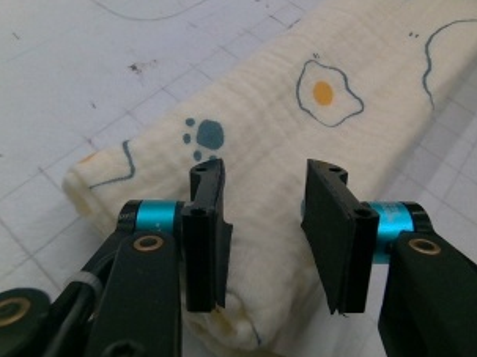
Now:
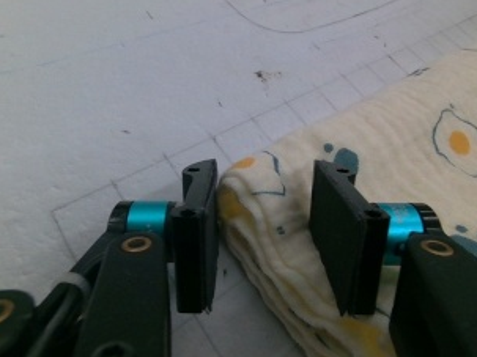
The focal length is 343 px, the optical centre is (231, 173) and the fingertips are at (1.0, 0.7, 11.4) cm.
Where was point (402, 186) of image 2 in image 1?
[267, 149]
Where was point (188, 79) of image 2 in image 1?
[59, 89]
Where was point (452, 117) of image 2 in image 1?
[316, 66]
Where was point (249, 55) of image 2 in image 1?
[123, 51]
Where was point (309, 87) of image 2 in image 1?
[186, 67]
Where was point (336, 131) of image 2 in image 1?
[198, 105]
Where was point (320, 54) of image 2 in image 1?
[197, 31]
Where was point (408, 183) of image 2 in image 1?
[272, 145]
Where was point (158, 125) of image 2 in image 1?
[31, 141]
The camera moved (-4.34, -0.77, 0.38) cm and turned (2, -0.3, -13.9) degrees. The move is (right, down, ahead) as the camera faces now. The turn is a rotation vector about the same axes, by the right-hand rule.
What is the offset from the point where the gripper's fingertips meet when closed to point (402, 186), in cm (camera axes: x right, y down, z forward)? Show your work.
Match in image 1: (267, 149)
Lens distortion: small
Without the rotation = (267, 149) rotated by (-2, 0.3, 13.9) degrees = (272, 170)
Disparity in x = 272 - 402 = -130 px
Pixels from centre = 272 - 231 = 41 px
Depth = (focal length * move right - pixels from centre * move ahead) / disparity = (343 * (-4.34) - 41 * 0.38) / (-130) = (-1488.62 - 15.58) / (-130) = -1504.2 / (-130) = 11.6 cm
Right of the camera = (x - centre x) * depth / focal length = (402 - 231) * 11.6 / 343 = 5.8 cm
Down from the camera = (y - centre y) * depth / focal length = (186 - 173) * 11.6 / 343 = 0.4 cm
Offset = (right, down, depth) - fingertips = (5.8, 0.4, 11.6) - (1.0, 0.7, 11.4) = (4.8, -0.3, 0.2) cm
If I closed now, would that point be between the fingertips? maybe
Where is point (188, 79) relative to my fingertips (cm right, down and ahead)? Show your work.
Match in image 1: (59, 89)
Lens distortion: small
Without the rotation = (59, 89) rotated by (-2, 0.3, 13.9) degrees = (86, 64)
Disparity in x = 86 - 188 = -102 px
Pixels from centre = 86 - 231 = -145 px
Depth = (focal length * move right - pixels from centre * move ahead) / disparity = (343 * (-4.34) - (-145) * 0.38) / (-102) = (-1488.62 - (-55.1)) / (-102) = -1433.52 / (-102) = 14.1 cm
Right of the camera = (x - centre x) * depth / focal length = (188 - 231) * 14.1 / 343 = -1.8 cm
Down from the camera = (y - centre y) * depth / focal length = (79 - 173) * 14.1 / 343 = -3.9 cm
Offset = (right, down, depth) - fingertips = (-1.8, -3.9, 14.1) - (1.0, 0.7, 11.4) = (-2.8, -4.6, 2.7) cm
If I closed now, would that point be between the fingertips? no
